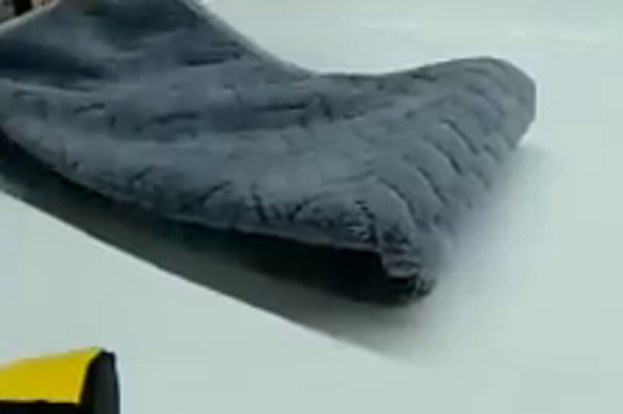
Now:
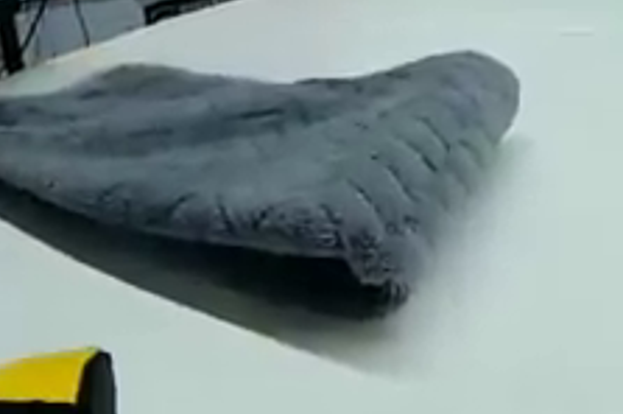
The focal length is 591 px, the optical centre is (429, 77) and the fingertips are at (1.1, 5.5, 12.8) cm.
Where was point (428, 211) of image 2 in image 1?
[454, 210]
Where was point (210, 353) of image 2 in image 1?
[232, 339]
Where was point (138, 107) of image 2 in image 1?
[160, 91]
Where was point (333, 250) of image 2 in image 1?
[367, 243]
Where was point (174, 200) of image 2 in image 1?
[207, 188]
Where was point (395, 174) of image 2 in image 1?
[425, 175]
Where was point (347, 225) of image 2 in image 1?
[381, 220]
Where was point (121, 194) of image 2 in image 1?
[151, 179]
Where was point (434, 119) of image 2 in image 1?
[459, 123]
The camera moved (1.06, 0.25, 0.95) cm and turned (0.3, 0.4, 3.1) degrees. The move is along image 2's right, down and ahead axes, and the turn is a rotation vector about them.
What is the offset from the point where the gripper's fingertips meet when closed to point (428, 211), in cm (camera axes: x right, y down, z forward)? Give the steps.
In image 1: (454, 210)
Lens distortion: small
Without the rotation = (454, 210) rotated by (-0.3, -0.4, -3.1) degrees = (457, 212)
Shift in x = 457 - 428 = 29 px
Pixels from centre = 457 - 429 = 28 px
Depth = (focal length * move right - pixels from centre * move ahead) / shift = (591 * 1.06 - 28 * 0.95) / 29 = (626.46 - 26.6) / 29 = 599.86 / 29 = 20.7 cm
Right of the camera = (x - centre x) * depth / focal length = (428 - 429) * 20.7 / 591 = 0.0 cm
Down from the camera = (y - centre y) * depth / focal length = (211 - 77) * 20.7 / 591 = 4.7 cm
Offset = (right, down, depth) - fingertips = (0.0, 4.7, 20.7) - (1.1, 5.5, 12.8) = (-1.1, -0.8, 7.9) cm
Between the fingers? no
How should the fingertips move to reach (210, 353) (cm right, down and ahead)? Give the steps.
In image 1: (232, 339)
Lens distortion: too large to triangulate
Depth by eye ≈ 16.7 cm
Right of the camera ≈ -7.1 cm
Down from the camera ≈ 9.0 cm
Offset = (right, down, depth) - fingertips = (-7.1, 9.0, 16.7) - (1.1, 5.5, 12.8) = (-8.2, 3.5, 3.9) cm
Between the fingers? no
